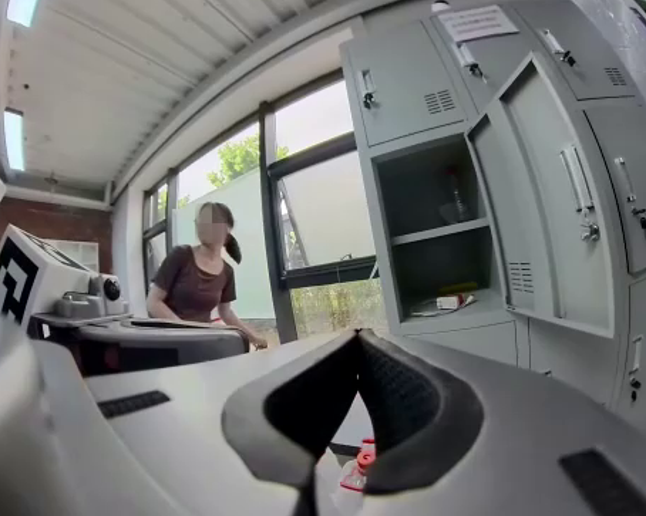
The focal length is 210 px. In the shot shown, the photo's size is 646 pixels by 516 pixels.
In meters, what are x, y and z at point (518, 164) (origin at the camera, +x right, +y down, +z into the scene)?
(0.324, -0.149, 0.244)

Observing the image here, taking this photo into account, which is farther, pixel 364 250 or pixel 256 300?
pixel 256 300

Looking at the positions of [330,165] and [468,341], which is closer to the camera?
[468,341]

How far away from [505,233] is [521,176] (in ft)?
0.440

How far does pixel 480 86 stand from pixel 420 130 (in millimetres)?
205

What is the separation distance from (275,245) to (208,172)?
1366 mm

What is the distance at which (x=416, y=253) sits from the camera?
82.3 centimetres

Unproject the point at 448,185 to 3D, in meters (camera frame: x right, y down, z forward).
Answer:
(0.470, -0.266, 0.684)

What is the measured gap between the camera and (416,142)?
434 mm

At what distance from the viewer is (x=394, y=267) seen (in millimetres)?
508

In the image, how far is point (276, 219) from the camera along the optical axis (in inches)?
62.62

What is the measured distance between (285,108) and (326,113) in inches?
17.99

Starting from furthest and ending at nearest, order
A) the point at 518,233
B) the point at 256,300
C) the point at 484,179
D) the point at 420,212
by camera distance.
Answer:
the point at 256,300
the point at 420,212
the point at 484,179
the point at 518,233

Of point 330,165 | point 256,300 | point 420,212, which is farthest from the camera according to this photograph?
point 256,300

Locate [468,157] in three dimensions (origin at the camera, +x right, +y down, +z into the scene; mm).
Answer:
(394, -270, 457)

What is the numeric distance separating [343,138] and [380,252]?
3.552 ft

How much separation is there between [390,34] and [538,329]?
91.2 centimetres

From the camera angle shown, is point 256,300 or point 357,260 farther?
point 256,300

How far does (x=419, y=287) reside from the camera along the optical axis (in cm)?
82.6

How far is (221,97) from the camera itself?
5.027 ft

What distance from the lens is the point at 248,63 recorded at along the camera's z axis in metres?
1.266

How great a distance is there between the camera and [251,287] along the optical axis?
1847mm

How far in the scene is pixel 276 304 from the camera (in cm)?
151.9
